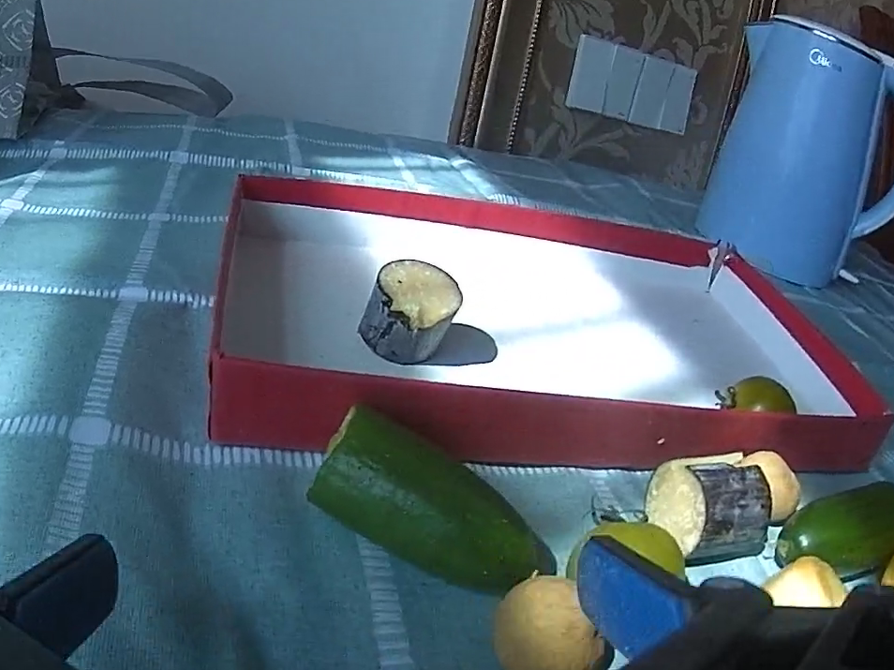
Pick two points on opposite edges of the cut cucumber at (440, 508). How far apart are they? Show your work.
Real size: about 3.1 cm
Opposite edges: (408, 562), (465, 467)
Size in pixels = sqrt((465 - 408)^2 + (562 - 467)^2) = 111 px
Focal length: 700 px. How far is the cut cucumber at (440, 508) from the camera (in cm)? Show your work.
Distance from the camera = focal length * real size / size in pixels = 700 * 3.1 / 111 = 19.5 cm
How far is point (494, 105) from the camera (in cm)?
72.9
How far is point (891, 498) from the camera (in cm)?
20.9
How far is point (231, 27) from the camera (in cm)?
69.5
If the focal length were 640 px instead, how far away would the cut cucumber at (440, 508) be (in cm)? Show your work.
Distance from the camera = focal length * real size / size in pixels = 640 * 3.1 / 111 = 17.9 cm
